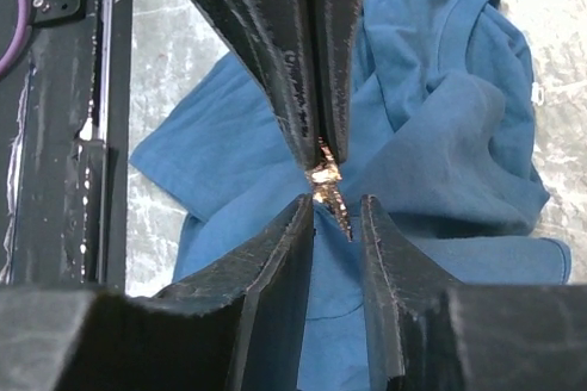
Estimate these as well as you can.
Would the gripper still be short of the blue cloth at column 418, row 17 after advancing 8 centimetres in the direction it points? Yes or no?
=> Yes
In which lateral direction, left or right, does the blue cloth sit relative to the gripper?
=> Right
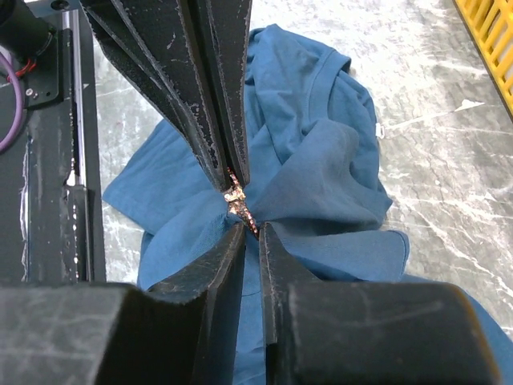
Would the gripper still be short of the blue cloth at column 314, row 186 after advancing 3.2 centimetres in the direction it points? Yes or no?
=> Yes
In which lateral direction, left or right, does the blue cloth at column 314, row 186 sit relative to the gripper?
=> Right
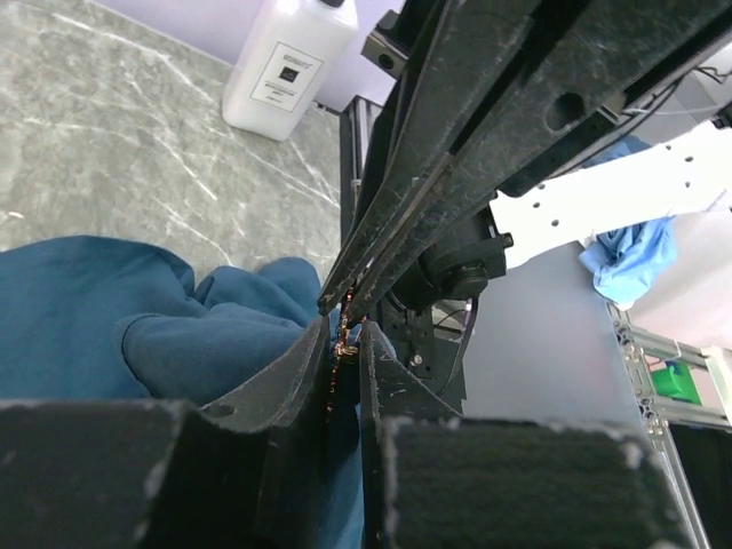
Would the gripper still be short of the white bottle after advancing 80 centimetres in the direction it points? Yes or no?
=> No
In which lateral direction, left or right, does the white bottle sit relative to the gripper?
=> Left
